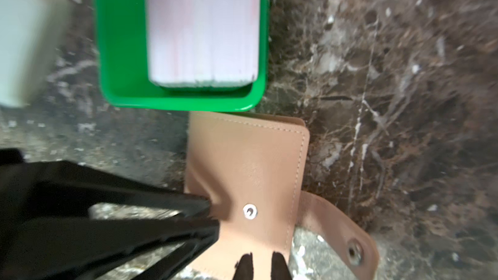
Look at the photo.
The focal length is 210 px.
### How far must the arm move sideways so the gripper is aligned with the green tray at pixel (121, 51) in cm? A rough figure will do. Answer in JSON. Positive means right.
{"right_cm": -8}

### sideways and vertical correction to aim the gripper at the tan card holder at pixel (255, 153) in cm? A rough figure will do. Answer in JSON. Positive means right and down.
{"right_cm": 0, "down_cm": -3}

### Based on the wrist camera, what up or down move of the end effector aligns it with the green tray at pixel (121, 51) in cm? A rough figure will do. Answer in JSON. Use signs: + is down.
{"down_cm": -8}

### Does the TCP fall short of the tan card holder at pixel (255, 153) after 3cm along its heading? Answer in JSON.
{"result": true}

